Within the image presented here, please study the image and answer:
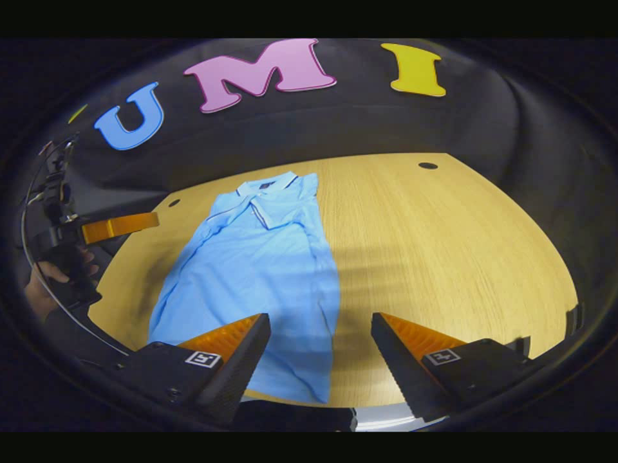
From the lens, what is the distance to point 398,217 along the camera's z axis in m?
0.330

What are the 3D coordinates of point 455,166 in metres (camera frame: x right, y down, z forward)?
(0.470, -0.259, 0.452)

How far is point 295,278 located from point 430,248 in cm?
21.6

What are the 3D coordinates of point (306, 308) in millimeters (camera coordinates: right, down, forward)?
(-5, 113, 236)

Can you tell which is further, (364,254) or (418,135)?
(418,135)

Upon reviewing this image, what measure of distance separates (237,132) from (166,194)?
52.3 centimetres

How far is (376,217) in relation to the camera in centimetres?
34.1

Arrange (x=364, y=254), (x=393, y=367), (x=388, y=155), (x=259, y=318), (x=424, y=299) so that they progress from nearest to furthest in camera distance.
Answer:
(x=393, y=367) → (x=259, y=318) → (x=424, y=299) → (x=364, y=254) → (x=388, y=155)

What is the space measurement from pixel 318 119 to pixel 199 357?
0.627 meters

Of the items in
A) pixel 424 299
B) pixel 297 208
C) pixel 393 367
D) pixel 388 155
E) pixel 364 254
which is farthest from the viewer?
pixel 388 155

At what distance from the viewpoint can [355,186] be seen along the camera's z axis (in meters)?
0.444

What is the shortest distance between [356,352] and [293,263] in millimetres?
180

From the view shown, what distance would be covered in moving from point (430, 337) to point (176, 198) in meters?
0.936

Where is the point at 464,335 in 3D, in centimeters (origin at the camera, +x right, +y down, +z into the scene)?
(19.2, 14.0, 13.8)

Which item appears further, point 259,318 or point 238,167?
point 238,167

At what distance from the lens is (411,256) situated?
257 millimetres

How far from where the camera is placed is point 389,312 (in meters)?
0.202

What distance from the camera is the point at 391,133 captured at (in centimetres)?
50.9

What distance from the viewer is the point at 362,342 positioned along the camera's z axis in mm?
183

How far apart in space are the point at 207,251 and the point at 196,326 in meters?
0.191

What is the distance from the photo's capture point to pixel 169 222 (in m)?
0.554

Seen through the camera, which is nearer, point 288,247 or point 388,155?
point 288,247

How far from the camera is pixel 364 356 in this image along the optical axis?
167mm
